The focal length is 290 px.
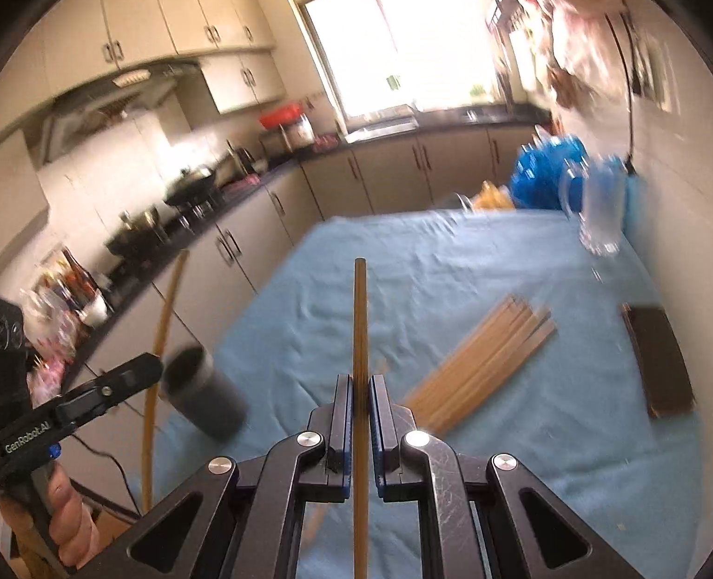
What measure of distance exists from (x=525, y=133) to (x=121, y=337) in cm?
187.4

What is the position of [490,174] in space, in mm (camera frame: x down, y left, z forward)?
(-602, -684, 1265)

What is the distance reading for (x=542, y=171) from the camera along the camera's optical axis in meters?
0.59

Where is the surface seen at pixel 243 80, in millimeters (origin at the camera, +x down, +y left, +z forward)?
(-1408, 740, 1413)

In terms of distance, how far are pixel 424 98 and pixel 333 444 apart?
2.14 metres

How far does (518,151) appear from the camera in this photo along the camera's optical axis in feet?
3.67

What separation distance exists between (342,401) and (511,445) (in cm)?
20.7

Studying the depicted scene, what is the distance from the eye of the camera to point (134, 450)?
0.67 meters

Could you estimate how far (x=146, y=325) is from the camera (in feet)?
2.62

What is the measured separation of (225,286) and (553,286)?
118.1 cm

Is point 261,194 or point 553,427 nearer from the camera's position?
point 553,427

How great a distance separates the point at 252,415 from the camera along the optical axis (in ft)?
1.03

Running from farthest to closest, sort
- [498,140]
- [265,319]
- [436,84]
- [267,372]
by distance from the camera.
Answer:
[436,84] > [498,140] > [265,319] > [267,372]

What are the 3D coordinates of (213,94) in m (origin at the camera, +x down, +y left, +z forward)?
(-1.164, 0.830, 1.225)

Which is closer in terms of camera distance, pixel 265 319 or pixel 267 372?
pixel 267 372

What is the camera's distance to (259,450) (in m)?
0.27

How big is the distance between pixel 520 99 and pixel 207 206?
6.321 ft

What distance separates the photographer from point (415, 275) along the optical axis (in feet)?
1.44

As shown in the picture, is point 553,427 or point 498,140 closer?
point 553,427

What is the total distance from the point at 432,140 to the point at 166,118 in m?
1.59

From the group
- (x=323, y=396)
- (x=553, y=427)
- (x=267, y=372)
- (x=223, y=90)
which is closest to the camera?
(x=553, y=427)

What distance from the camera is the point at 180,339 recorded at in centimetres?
93.3

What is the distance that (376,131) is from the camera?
1499 mm
